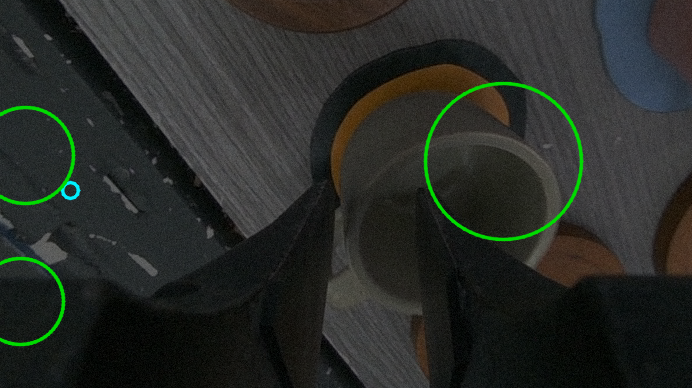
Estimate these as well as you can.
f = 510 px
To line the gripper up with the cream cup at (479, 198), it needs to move 4.0 centimetres right.
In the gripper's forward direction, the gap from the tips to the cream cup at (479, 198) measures 2.1 centimetres.
